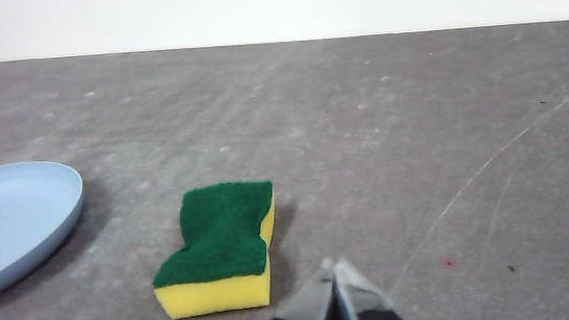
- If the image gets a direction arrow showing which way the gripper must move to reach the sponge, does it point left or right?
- left
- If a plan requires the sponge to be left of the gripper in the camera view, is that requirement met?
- yes
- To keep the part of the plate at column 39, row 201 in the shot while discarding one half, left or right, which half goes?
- right
